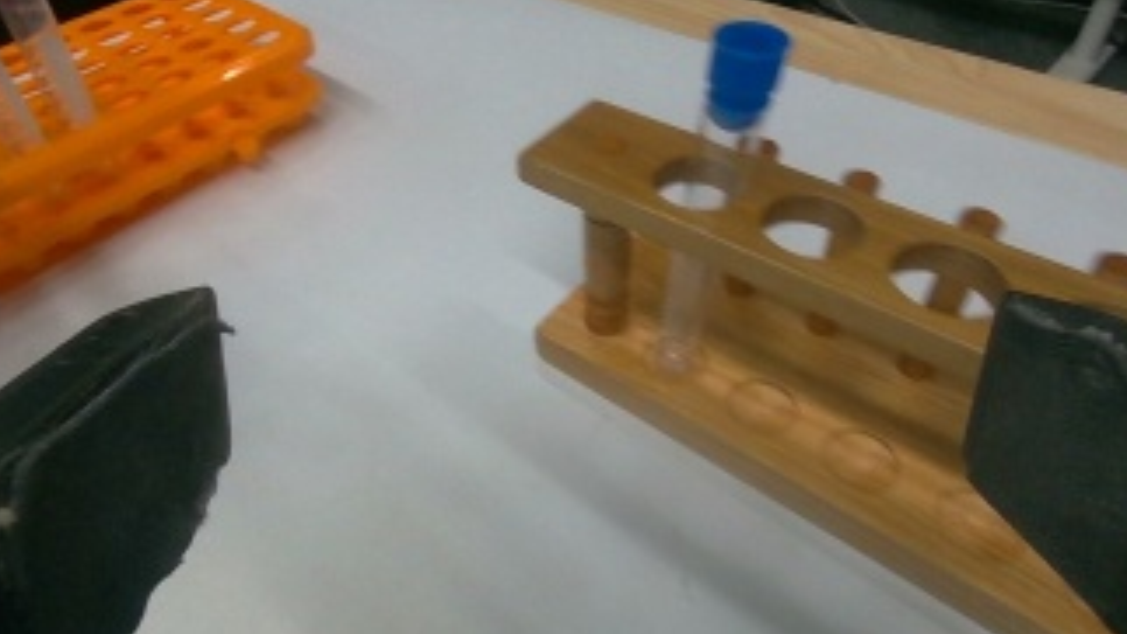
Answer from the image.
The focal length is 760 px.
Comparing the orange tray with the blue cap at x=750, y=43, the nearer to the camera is the blue cap.
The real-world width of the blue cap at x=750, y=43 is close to 1.3 cm.
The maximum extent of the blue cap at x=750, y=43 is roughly 2.2 cm.
